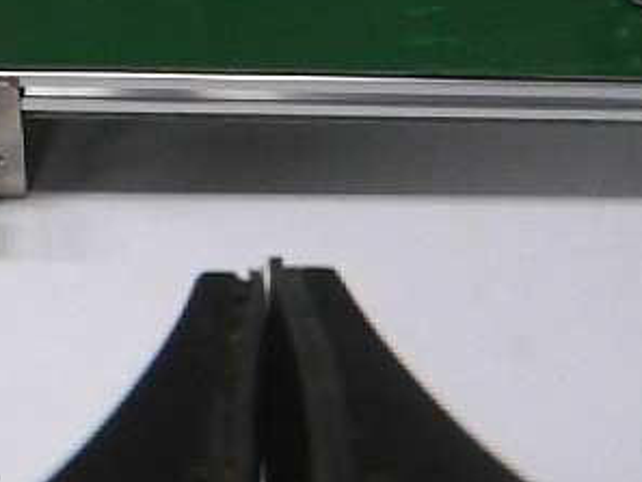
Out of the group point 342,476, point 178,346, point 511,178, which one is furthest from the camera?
point 511,178

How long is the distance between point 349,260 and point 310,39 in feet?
0.283

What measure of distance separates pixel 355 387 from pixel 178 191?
31.2 cm

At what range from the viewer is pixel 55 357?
1.175 feet

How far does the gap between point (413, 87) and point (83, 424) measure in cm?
15.4

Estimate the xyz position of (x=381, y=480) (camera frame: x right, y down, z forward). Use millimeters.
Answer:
(4, 16, 77)

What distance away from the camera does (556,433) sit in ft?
1.224

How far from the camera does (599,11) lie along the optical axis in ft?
1.244

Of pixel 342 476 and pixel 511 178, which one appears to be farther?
pixel 511 178

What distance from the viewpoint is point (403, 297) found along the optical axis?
390 millimetres

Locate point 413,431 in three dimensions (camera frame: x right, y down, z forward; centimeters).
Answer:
(0.7, 1.5, 8.6)

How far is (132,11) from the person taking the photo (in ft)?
1.146

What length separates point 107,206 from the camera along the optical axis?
0.391 metres

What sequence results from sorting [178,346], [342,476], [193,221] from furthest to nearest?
[193,221] > [178,346] > [342,476]

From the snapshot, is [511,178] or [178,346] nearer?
[178,346]

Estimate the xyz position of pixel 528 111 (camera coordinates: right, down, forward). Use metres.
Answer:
(0.071, -0.045, 0.366)

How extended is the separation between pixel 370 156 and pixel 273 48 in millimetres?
84

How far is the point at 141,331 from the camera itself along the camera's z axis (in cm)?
36.8

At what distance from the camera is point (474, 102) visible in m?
0.361

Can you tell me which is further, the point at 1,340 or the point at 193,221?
the point at 193,221

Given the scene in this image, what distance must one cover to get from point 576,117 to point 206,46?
131mm

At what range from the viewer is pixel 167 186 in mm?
399
